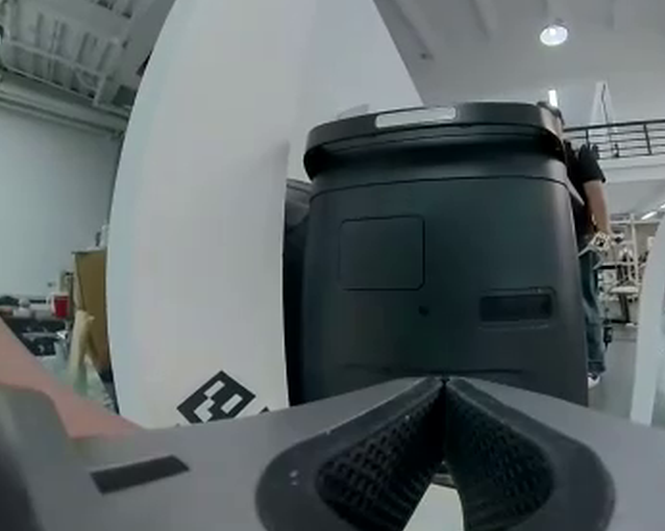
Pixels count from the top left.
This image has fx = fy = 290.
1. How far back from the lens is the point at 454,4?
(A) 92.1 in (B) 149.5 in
B
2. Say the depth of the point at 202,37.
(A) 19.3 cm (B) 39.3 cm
B
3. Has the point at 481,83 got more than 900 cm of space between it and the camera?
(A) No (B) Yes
A
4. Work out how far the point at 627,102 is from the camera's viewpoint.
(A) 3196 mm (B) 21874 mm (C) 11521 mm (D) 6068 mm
A
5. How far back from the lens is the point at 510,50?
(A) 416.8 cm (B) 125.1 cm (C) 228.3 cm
A
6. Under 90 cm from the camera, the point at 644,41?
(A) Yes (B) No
B
